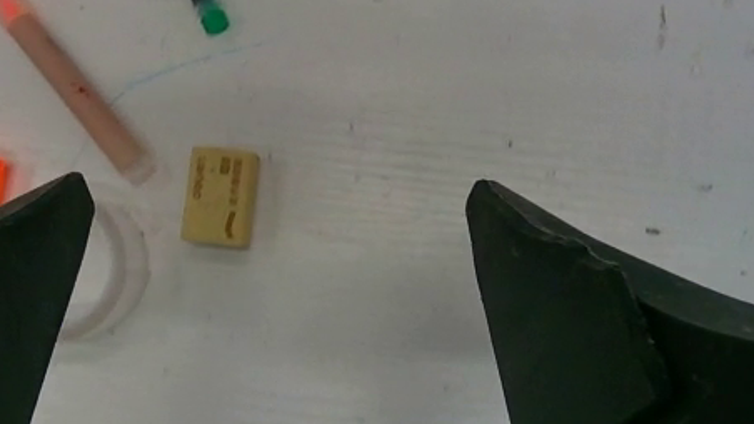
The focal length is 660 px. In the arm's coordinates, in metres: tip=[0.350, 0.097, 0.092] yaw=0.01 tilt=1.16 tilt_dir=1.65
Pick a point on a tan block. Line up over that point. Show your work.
Tan block: at (221, 197)
Going straight down, the gripper lands at: (323, 229)
Error right in the image ≈ -0.032 m
Error up in the image ≈ 0.010 m
Image right, in the arm's axes = (cos(yaw), sin(yaw)) = (cos(0.01), sin(0.01)) = (1.000, 0.010)
Image up, in the arm's axes = (-sin(yaw), cos(yaw)) = (-0.010, 1.000)
Move = error right × image right + error up × image up = -0.032 × (1.000, 0.010) + 0.010 × (-0.010, 1.000) = (-0.032, 0.010) m
Target = tip + move = (0.350, 0.097) + (-0.032, 0.010) = (0.318, 0.107) m
Distance to move = √((-0.032)² + 0.010²) = 0.034 m
Lined up before the move (within 0.02 m)? 0.034 ≥ 0.02, so no
